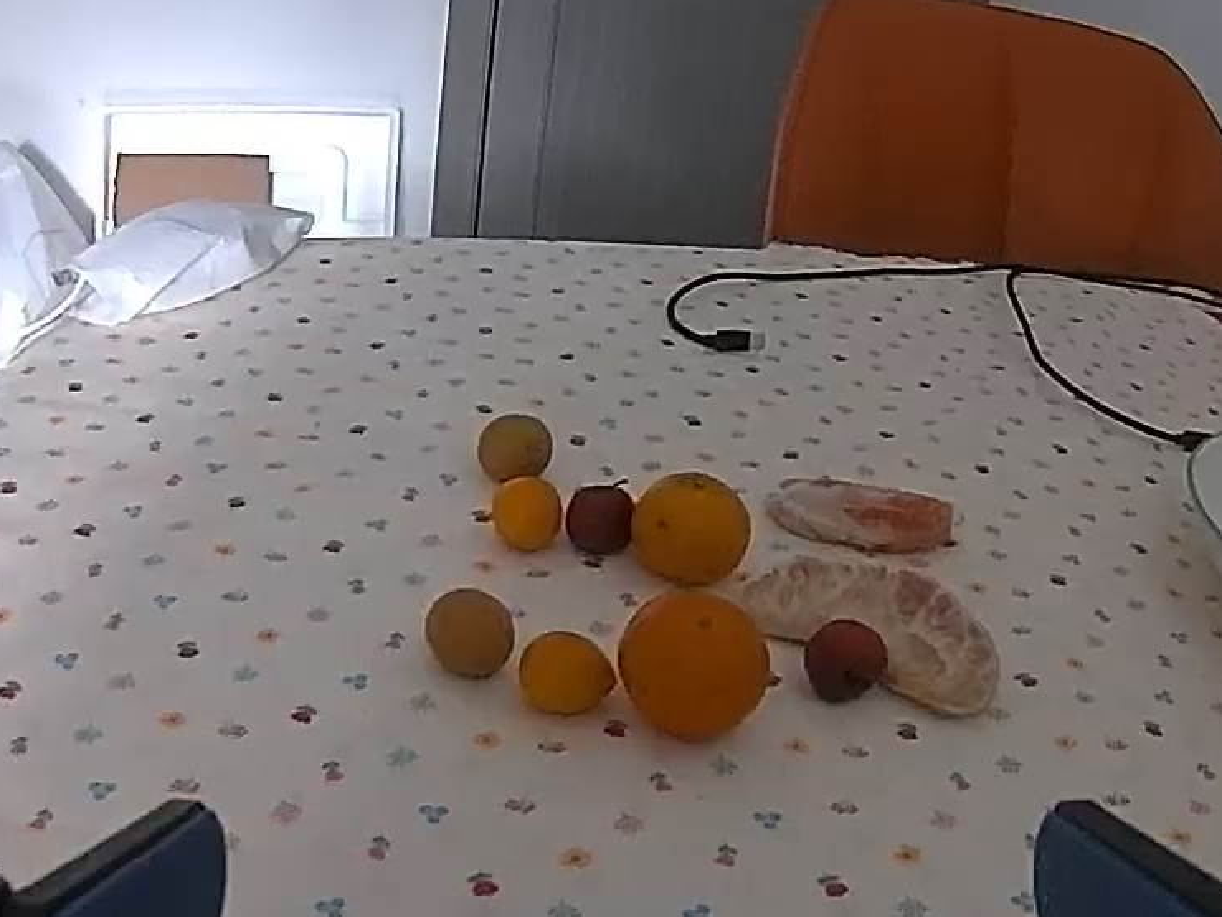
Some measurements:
<question>To move the whole orange at (x=692, y=656) onto the spot of the brownish round fruit at (x=471, y=627) by the shortest path, which way does it go in the image, left or right?</question>
<answer>left</answer>
<question>If you flipped this picture across its horizontal axis, on which side of the whole orange at (x=692, y=656) would the brownish round fruit at (x=471, y=627) be: left or right?</question>
<answer>left</answer>
